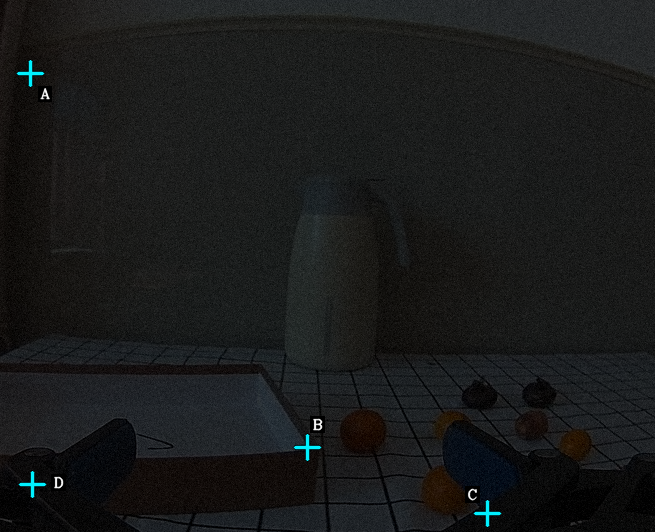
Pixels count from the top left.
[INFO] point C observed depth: 7.1 cm
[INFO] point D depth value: 7.0 cm
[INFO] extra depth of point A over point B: 40.8 cm
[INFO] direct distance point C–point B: 27.6 cm
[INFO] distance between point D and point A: 94.1 cm
